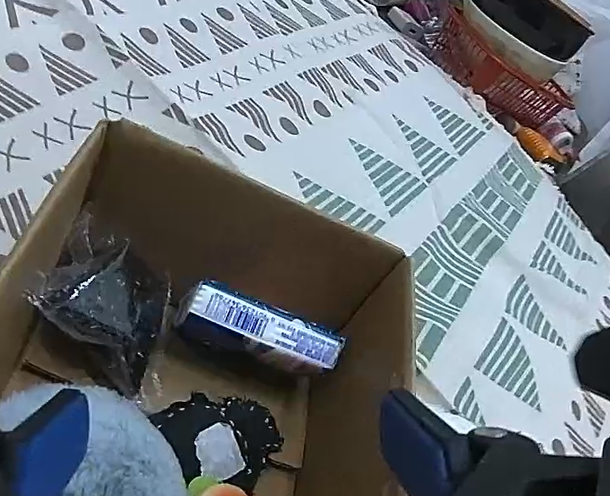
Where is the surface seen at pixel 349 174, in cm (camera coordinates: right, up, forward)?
(3.5, 5.7, 48.3)

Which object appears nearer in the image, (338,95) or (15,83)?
(15,83)

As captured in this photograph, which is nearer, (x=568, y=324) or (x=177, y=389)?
(x=177, y=389)

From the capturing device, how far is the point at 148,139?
0.262m

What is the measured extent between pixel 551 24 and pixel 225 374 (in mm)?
578

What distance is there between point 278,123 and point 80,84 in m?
0.160

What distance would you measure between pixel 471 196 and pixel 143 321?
0.382 m

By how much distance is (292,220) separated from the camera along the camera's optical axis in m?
0.279

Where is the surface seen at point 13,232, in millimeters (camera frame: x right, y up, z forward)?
(-151, 8, 302)

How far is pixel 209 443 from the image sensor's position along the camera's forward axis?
0.253 m

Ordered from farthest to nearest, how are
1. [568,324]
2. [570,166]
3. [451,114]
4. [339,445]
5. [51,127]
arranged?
[570,166]
[451,114]
[568,324]
[51,127]
[339,445]

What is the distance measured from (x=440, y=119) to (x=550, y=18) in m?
0.202

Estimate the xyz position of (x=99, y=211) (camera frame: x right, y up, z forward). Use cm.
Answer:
(-9.5, 1.7, 28.2)

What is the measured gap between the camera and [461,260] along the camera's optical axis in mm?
494

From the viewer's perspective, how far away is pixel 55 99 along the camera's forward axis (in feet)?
1.183

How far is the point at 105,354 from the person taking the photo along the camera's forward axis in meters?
0.254

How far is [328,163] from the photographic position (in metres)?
0.477

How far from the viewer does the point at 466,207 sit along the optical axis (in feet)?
1.773

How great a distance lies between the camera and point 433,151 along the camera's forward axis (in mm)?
574

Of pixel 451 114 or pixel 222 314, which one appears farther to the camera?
pixel 451 114

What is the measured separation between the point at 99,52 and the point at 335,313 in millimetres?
239

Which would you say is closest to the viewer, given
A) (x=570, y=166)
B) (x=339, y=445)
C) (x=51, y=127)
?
(x=339, y=445)

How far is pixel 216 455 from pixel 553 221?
49.4 cm
